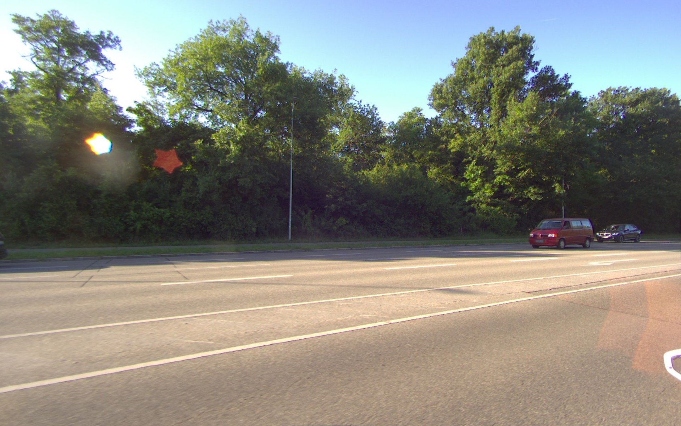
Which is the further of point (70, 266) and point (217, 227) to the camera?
point (217, 227)

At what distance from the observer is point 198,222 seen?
75.7 ft

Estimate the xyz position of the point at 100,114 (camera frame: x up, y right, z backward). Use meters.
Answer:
(6.69, -16.83, -24.19)

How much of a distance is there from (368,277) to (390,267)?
1.76 metres

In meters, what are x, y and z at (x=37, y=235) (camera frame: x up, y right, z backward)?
(-1.02, -16.50, -18.86)

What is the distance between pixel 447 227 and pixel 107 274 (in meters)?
30.7

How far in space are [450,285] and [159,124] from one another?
24047 mm

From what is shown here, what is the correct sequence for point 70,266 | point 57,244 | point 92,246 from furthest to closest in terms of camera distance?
1. point 57,244
2. point 92,246
3. point 70,266

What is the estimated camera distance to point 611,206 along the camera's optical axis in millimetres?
48371

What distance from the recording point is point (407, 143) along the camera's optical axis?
4469 centimetres

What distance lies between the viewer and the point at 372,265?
10.5 m

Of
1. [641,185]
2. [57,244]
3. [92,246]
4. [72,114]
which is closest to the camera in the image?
[92,246]

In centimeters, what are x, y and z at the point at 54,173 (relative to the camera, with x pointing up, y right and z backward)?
(219, -1554, -1879)

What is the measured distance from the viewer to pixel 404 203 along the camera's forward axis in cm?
3234

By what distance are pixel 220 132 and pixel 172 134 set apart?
14.4 feet

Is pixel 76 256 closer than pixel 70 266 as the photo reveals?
No

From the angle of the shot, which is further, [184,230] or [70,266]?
[184,230]

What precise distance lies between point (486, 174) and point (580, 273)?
31.2 m

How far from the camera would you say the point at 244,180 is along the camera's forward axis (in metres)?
21.8

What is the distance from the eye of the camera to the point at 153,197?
2154 centimetres

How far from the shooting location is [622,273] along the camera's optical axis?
9.94 m

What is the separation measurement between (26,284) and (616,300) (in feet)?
38.2

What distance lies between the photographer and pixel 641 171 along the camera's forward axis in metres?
38.2
